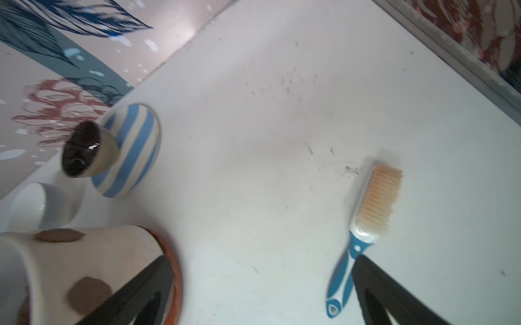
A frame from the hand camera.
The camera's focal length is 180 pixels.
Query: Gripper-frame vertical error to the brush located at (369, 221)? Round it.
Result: 7 centimeters down
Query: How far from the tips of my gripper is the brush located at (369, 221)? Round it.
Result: 18 centimeters
